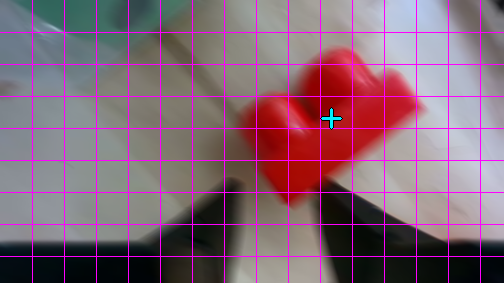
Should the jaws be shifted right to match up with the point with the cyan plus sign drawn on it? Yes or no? Yes.
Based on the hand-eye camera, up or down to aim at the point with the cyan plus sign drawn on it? Up.
